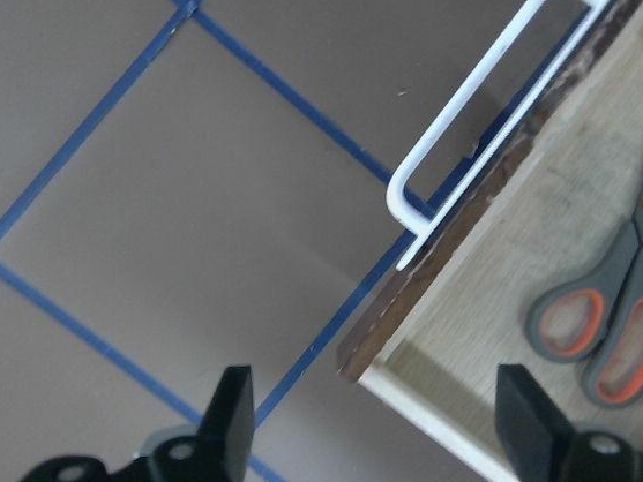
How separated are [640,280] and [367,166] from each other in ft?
0.674

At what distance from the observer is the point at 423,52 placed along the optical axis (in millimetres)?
429

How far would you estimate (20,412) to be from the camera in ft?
1.271

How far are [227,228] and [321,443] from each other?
17.9 cm

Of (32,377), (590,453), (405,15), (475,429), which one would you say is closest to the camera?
(590,453)

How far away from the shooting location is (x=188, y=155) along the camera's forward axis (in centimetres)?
41.2

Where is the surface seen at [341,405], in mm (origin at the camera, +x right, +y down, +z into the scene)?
(15, 126, 407)

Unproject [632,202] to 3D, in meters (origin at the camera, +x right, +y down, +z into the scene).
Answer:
(0.205, -0.026, 0.349)

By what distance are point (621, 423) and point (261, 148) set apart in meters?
0.318

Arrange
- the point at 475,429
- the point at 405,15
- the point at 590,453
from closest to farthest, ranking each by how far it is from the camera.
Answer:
the point at 590,453 → the point at 475,429 → the point at 405,15

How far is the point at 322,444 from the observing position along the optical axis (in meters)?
0.404

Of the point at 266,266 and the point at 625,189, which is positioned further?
the point at 266,266

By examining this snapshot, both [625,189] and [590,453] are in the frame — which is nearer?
[590,453]

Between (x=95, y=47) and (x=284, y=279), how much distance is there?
0.229 metres

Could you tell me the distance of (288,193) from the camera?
41.5cm

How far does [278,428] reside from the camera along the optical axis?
40.3cm

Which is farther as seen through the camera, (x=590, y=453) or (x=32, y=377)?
(x=32, y=377)

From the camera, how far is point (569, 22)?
439 millimetres

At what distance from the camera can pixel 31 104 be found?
408 mm

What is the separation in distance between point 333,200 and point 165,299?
148mm

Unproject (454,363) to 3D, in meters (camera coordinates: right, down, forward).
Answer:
(0.086, 0.080, 0.344)

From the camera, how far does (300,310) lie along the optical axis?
410 mm

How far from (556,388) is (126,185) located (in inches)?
13.30
